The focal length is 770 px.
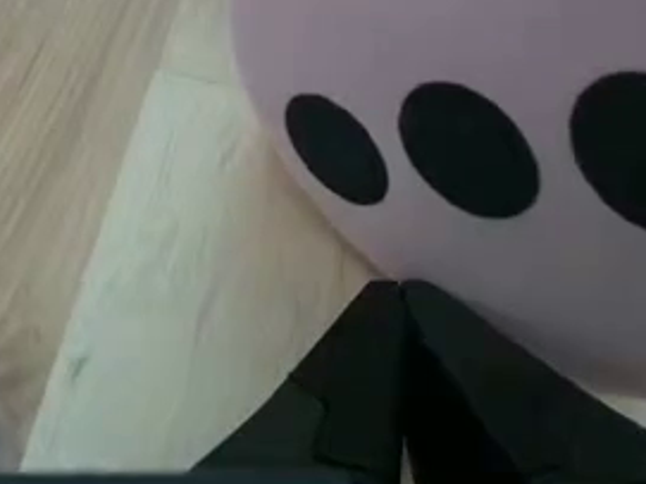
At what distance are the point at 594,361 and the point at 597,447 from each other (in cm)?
3.1

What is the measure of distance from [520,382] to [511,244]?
0.67 inches

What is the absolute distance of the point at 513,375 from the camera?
0.250 ft

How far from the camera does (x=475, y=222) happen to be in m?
0.087

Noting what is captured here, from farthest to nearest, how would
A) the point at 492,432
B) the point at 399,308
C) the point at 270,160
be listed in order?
1. the point at 270,160
2. the point at 399,308
3. the point at 492,432

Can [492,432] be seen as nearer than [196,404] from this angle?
Yes

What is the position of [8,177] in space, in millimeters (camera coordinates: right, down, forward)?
(-44, -9, 109)

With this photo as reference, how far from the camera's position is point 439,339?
3.37 inches

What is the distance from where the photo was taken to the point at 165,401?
9.9 cm

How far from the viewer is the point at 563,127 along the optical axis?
2.79 inches

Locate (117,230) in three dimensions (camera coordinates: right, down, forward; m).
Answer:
(-0.028, -0.002, 0.108)

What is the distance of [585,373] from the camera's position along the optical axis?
0.095 m

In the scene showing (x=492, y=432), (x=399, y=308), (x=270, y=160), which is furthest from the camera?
(x=270, y=160)

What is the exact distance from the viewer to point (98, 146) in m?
0.113

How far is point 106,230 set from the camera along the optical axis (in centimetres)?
10.7

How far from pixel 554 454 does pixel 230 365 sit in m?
0.050

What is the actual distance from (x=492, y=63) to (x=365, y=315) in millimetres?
36

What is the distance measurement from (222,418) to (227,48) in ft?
0.196

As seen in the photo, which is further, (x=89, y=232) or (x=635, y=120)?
(x=89, y=232)

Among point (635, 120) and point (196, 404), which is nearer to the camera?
point (635, 120)

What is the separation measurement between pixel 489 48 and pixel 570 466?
1.43 inches

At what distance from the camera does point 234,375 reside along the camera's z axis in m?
0.101

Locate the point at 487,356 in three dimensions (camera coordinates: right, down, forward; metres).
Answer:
(0.017, 0.012, 0.081)
